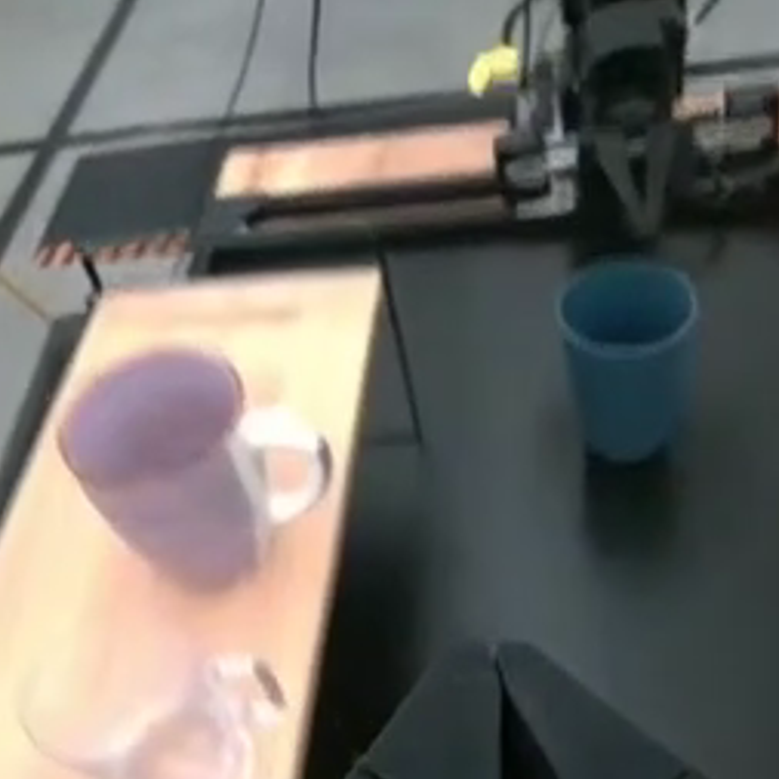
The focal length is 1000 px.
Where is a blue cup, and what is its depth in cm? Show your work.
Pixel: (629, 297)
Edges: (626, 260), (626, 460)
Apparent span = 460 - 260 = 200 px
Physical span ≈ 13.3 cm
Depth = focal length × physical span / apparent span = 1000 × 13.3 / 200 = 66.5 cm
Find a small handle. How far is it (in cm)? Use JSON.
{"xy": [266, 435], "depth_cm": 48.4}
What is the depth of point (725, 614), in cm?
62.4
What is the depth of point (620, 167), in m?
0.636
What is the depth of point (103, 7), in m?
3.497
